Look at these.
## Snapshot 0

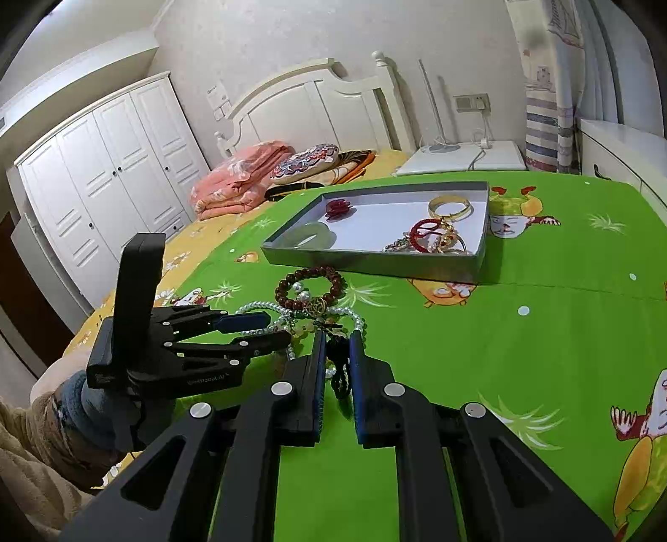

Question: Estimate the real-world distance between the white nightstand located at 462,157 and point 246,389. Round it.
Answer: Straight line: 107 centimeters.

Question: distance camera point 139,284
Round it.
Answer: Roughly 13 centimeters.

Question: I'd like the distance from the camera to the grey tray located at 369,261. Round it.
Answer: Depth: 26 centimeters.

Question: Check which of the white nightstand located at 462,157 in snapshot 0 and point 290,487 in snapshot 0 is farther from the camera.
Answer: The white nightstand located at 462,157 in snapshot 0, by depth.

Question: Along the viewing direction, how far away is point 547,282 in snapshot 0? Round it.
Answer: Point 547,282 in snapshot 0 sits about 17 centimeters away.

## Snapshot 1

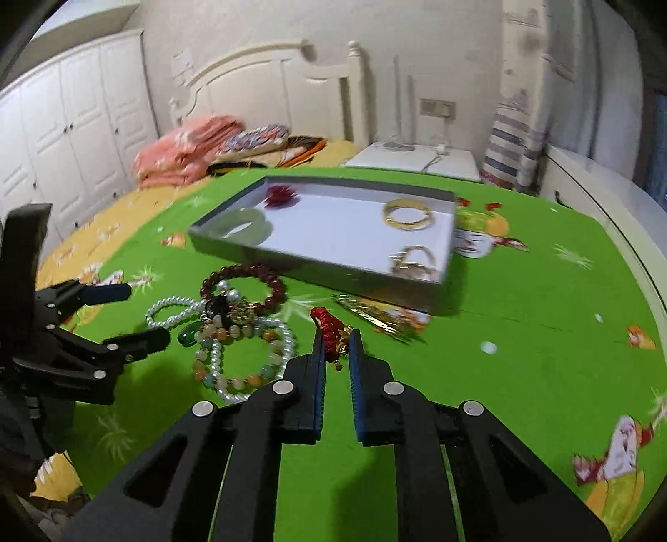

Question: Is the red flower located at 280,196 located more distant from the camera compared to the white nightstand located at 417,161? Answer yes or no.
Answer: No

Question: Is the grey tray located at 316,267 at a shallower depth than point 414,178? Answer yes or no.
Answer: Yes

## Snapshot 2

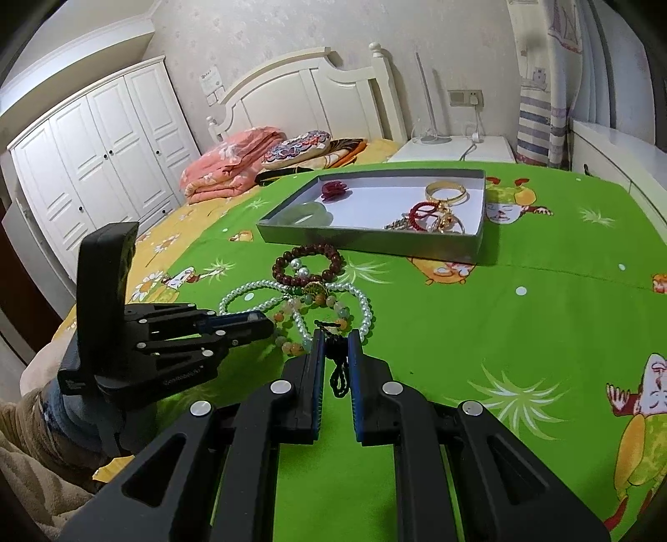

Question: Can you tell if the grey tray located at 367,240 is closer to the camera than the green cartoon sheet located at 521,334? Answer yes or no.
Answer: No

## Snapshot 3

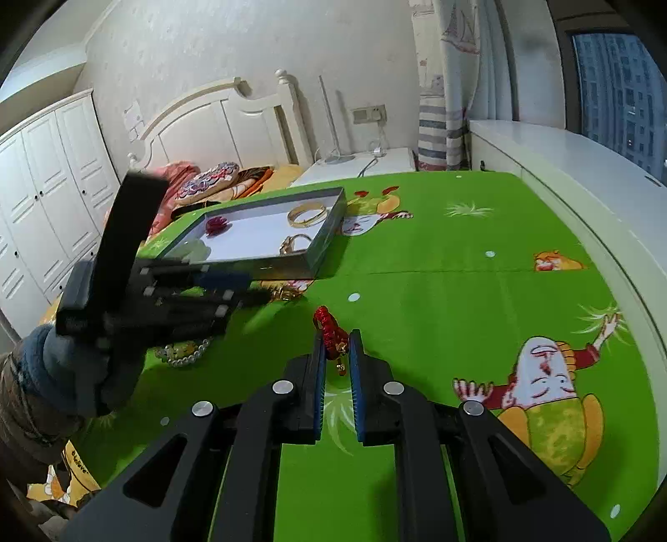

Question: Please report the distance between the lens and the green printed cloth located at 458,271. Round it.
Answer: Looks like 22 centimeters.

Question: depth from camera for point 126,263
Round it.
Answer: It's 11 centimeters away.

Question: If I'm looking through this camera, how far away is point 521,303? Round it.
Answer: Depth: 17 centimeters.

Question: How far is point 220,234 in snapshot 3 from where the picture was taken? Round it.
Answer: It's about 41 centimeters away.

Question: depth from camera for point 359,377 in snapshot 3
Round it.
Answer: 8 centimeters, roughly.

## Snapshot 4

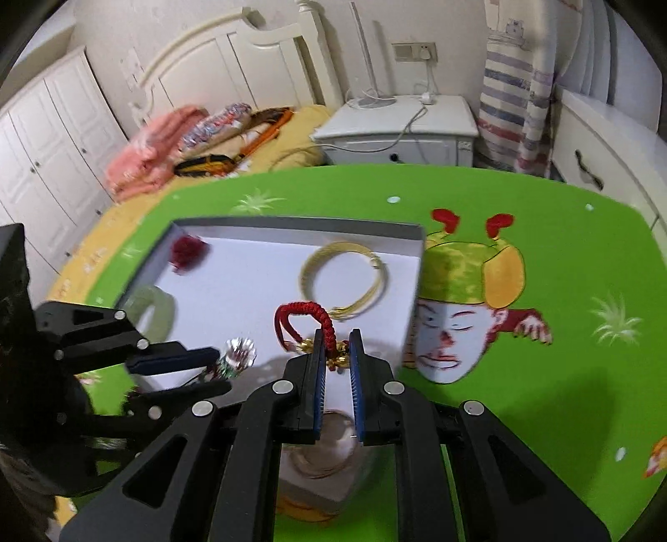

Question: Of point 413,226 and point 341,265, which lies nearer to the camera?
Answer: Point 413,226 sits closer.

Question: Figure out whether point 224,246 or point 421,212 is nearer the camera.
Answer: Point 421,212 sits closer.

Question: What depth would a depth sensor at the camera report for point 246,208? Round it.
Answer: The camera is 29 centimeters from point 246,208.

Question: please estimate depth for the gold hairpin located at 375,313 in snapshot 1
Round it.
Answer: Depth: 19 centimeters.

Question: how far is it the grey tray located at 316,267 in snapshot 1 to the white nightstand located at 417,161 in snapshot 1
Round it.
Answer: That's roughly 89 centimeters.

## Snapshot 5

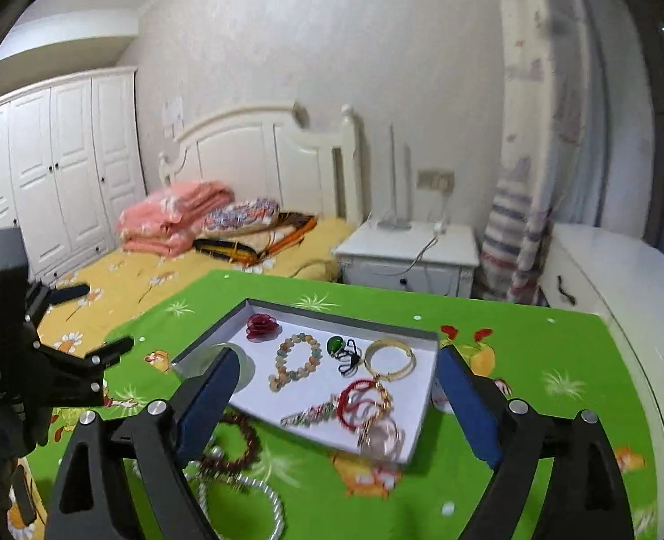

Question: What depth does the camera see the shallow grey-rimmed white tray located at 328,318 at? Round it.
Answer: Roughly 36 centimeters.

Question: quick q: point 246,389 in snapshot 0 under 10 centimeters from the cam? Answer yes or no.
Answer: No

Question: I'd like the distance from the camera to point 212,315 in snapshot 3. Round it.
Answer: The camera is 16 centimeters from point 212,315 in snapshot 3.

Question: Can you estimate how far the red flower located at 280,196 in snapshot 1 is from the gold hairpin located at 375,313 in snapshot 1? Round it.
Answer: roughly 23 centimeters

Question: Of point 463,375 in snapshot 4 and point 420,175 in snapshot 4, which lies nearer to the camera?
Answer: Point 463,375 in snapshot 4, I think.

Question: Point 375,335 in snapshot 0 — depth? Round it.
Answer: It's roughly 21 centimeters from the lens.

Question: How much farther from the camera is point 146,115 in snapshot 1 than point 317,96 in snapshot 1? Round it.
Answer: That's about 40 centimeters.

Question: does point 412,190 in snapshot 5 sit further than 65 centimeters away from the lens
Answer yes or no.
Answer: Yes

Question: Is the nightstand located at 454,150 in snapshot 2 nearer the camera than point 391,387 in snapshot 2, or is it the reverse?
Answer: That's point 391,387 in snapshot 2.

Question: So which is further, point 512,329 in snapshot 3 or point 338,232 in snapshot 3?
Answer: Probably point 338,232 in snapshot 3.

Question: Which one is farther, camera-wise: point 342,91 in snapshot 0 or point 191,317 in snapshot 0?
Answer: Point 342,91 in snapshot 0 is the more distant one.

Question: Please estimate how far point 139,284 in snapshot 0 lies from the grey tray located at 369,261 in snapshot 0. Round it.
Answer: Around 21 centimeters, point to point.

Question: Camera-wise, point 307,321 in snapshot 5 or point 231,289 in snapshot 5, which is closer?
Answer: Point 307,321 in snapshot 5 is closer to the camera.

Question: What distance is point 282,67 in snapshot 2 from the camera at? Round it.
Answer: Looks like 114 centimeters.

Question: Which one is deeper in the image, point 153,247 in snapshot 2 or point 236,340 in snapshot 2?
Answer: That's point 153,247 in snapshot 2.

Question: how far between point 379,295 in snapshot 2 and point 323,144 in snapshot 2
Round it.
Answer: That's roughly 105 centimeters.

